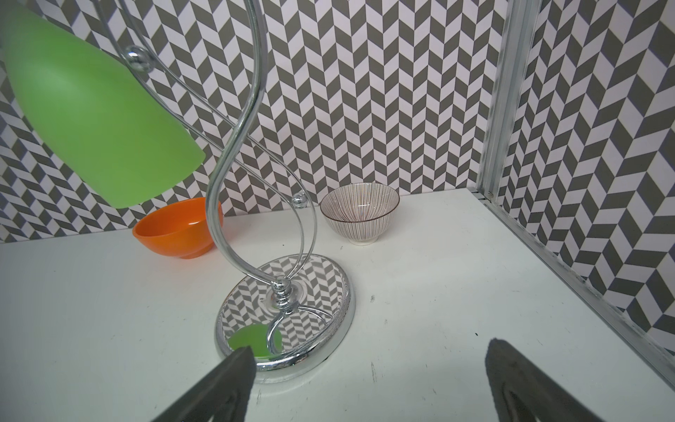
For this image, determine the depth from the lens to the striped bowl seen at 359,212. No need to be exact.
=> 42 centimetres.
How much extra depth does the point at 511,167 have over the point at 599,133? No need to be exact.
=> Around 16 centimetres deeper.
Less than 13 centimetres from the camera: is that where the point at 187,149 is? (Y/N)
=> N
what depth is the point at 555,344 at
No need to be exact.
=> Looks like 23 centimetres.
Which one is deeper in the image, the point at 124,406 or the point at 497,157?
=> It would be the point at 497,157.
